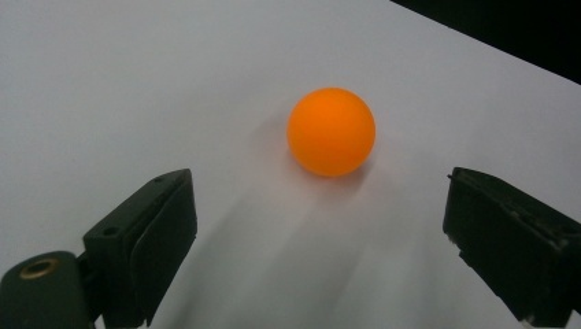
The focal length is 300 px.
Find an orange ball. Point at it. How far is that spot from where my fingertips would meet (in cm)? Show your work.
Where the fingertips would meet: at (316, 184), depth ≈ 11.4 cm
Orange ball: at (332, 122), depth ≈ 12.0 cm
Forward = object depth − fingertip depth = 12.0 − 11.4 = 0.6 cm
Right of the fingertips ≈ 0.7 cm
Down from the fingertips ≈ -2.4 cm
Total distance = √(forward² + right² + down²) = √(0.6² + 0.7² + (-2.4)²) = 2.6 cm
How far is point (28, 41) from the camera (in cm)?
16.9
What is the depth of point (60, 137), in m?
0.135
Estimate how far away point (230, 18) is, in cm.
21.7
